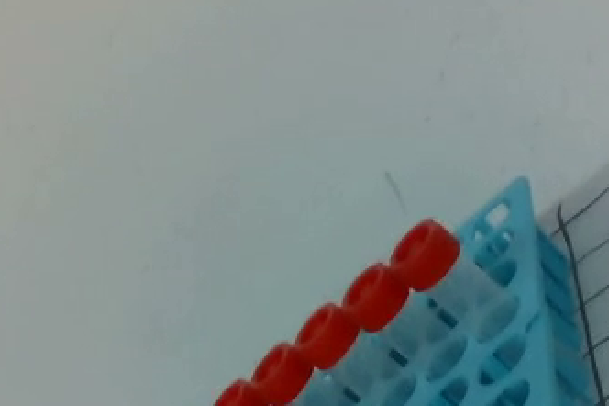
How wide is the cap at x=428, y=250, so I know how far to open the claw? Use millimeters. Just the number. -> 27
